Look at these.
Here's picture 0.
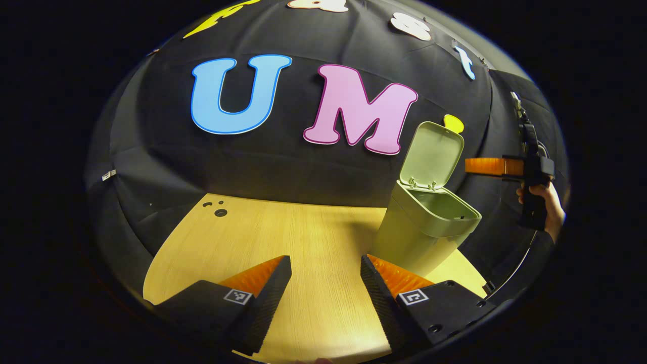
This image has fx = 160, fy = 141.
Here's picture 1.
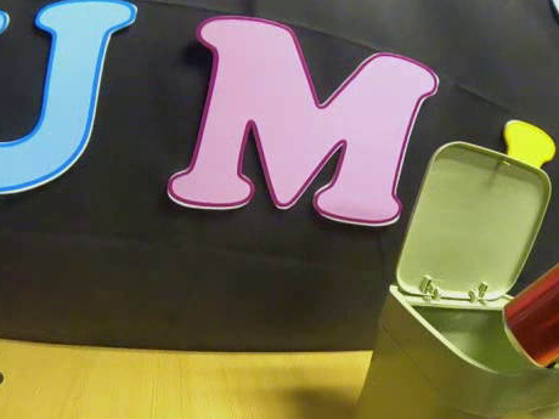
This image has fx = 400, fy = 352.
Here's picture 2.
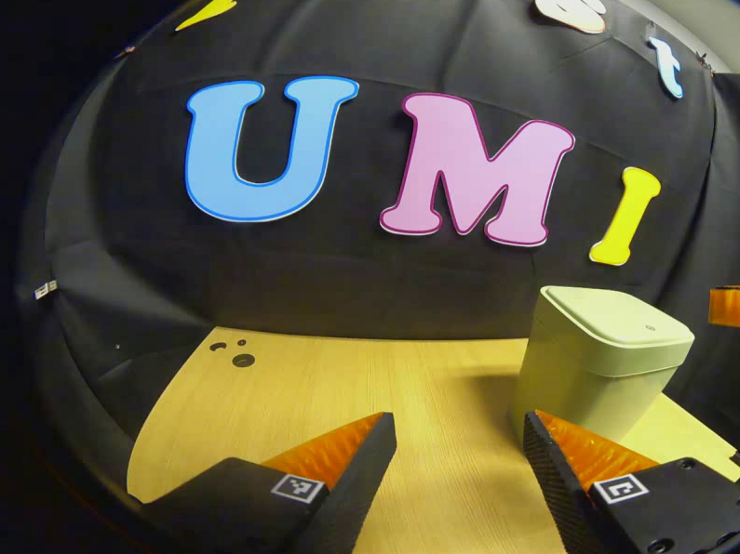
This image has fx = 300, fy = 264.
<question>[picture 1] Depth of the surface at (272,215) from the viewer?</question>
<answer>about 58.4 cm</answer>
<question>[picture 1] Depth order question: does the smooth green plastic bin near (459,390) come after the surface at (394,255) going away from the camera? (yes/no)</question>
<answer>no</answer>
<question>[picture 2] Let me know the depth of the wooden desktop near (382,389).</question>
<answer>about 56.1 cm</answer>
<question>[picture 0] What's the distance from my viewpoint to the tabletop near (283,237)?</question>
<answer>about 50.9 cm</answer>
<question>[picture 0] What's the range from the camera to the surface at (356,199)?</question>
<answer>about 69.1 cm</answer>
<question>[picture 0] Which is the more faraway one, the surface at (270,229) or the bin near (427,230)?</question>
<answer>the surface at (270,229)</answer>
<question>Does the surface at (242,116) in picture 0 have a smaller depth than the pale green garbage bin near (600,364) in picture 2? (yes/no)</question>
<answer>no</answer>
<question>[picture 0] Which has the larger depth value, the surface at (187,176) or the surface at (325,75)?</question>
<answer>the surface at (187,176)</answer>
